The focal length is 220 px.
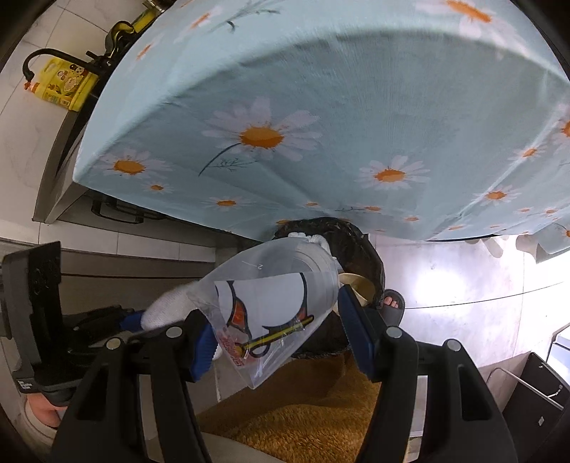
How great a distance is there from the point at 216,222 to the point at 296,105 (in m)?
0.263

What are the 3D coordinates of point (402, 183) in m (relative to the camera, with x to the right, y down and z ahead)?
(0.097, -0.042, 0.154)

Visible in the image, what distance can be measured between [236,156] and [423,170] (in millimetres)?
128

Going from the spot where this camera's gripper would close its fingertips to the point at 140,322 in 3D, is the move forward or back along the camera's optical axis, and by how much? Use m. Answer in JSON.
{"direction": "forward", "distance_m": 0.037}

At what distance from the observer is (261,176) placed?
16.8 cm

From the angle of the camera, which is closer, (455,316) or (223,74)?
(223,74)

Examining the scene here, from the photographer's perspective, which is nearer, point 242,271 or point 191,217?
point 242,271

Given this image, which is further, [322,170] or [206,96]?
[322,170]

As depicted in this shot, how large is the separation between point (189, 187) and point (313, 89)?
0.153m

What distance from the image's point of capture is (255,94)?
0.243 feet

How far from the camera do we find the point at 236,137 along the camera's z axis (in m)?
0.108

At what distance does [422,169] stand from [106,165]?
22.9cm

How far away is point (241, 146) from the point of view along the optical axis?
119mm

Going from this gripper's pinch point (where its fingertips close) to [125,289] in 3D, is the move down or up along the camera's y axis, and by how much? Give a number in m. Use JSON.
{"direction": "down", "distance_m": 0.148}

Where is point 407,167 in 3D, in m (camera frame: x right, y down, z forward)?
(0.085, -0.047, 0.127)

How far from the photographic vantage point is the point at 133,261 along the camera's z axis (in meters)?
0.648

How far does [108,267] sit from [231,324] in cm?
72.1

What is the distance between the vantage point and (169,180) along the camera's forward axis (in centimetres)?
16.6

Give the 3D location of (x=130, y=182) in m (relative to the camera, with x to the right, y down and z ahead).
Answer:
(-0.136, -0.048, 0.157)

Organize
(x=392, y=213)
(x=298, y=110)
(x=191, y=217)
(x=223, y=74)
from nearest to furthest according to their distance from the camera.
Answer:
(x=223, y=74) < (x=298, y=110) < (x=392, y=213) < (x=191, y=217)

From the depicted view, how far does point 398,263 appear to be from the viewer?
780mm

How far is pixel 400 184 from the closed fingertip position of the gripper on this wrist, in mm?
126

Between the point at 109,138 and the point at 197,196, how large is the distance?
0.128 metres

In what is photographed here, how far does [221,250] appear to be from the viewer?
1.073m

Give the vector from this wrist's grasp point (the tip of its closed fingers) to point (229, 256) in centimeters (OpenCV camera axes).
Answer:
(-26.4, 6.2, 92.7)

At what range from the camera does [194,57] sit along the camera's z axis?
65 millimetres

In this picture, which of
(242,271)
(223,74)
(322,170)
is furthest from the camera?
(322,170)
